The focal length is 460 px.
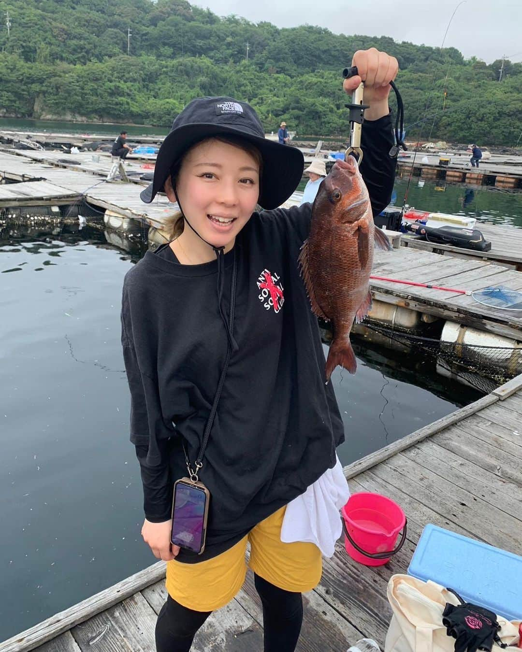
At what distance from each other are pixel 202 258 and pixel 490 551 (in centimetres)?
178

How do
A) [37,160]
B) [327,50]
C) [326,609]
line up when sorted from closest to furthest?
[326,609] < [37,160] < [327,50]

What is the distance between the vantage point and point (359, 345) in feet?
26.8

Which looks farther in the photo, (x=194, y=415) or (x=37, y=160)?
(x=37, y=160)

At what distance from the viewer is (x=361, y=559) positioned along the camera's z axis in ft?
8.98

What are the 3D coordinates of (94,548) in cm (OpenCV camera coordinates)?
(-143, 191, 396)

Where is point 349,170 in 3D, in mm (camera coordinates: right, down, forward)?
(299, -526, 1554)

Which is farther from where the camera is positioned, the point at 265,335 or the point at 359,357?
the point at 359,357

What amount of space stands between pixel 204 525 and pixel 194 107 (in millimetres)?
1313

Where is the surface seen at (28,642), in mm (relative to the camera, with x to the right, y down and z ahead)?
(-1107, 1511, 2195)

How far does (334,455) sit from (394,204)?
20782 mm

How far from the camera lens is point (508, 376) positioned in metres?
6.74

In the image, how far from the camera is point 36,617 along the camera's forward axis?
11.1 ft

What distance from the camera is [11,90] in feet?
236

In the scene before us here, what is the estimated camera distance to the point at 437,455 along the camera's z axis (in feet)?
12.4

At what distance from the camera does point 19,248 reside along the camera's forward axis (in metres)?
12.2

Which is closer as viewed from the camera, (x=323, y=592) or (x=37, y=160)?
(x=323, y=592)

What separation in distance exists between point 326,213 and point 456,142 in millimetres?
72628

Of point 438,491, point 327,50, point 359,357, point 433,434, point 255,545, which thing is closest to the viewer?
point 255,545

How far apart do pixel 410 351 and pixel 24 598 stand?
643 centimetres

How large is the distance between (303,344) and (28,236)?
13925 millimetres

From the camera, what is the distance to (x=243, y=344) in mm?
1481

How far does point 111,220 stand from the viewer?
13.6 m
